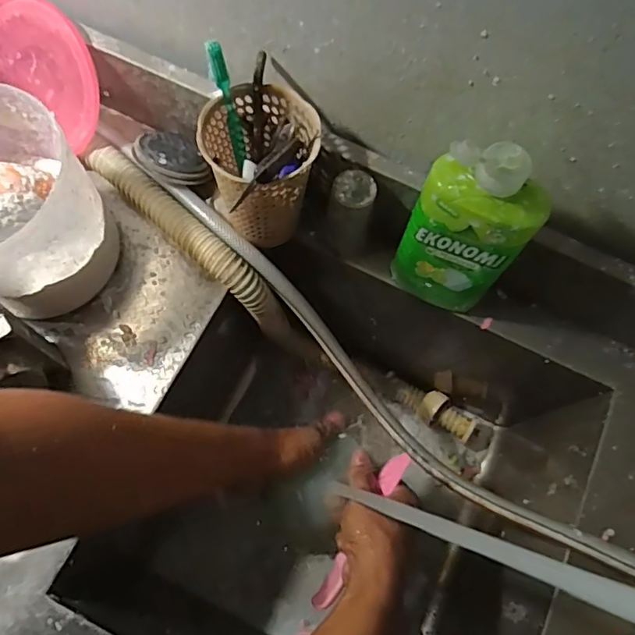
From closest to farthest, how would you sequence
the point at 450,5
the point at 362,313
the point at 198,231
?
1. the point at 450,5
2. the point at 198,231
3. the point at 362,313

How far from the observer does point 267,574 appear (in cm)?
75.3

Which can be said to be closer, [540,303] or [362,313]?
[540,303]

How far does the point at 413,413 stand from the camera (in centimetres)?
81.1

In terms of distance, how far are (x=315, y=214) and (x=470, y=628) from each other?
52.2cm

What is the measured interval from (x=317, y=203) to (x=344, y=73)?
5.32 inches

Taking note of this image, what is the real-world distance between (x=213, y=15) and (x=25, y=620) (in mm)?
543

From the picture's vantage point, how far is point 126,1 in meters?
0.512

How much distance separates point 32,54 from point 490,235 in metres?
0.488

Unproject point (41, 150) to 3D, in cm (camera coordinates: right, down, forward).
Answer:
(-26.5, -16.0, 52.0)

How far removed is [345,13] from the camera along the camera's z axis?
41.4 centimetres

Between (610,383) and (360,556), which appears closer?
(360,556)

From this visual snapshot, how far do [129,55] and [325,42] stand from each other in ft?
0.680

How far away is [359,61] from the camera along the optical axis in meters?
0.448

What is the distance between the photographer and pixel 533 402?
77.3 cm

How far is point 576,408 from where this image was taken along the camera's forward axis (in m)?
0.607

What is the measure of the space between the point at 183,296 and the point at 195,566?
424 millimetres

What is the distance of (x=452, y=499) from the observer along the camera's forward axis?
2.583 ft

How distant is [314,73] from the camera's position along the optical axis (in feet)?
1.579

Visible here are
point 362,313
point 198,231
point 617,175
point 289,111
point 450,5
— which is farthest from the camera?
point 362,313

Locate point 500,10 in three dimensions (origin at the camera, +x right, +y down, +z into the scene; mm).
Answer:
(120, -201, 354)

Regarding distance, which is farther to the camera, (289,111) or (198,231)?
(198,231)

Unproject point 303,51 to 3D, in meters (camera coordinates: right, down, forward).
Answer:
(-0.012, -0.229, 0.466)
